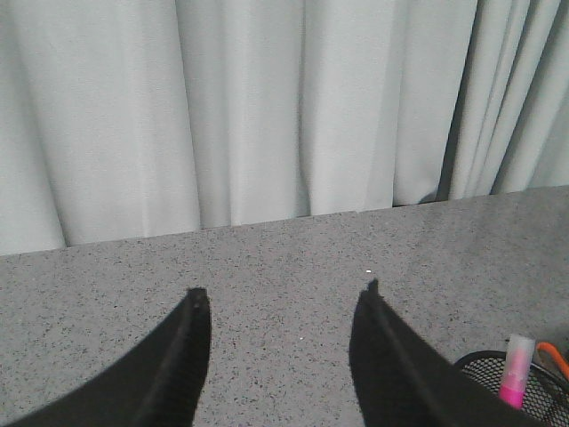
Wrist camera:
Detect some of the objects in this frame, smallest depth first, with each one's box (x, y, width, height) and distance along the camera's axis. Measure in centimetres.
- pink marker: [499, 334, 36, 75], 28.5 cm
- black mesh cup: [455, 350, 114, 77], 29.3 cm
- white curtain: [0, 0, 569, 254], 48.4 cm

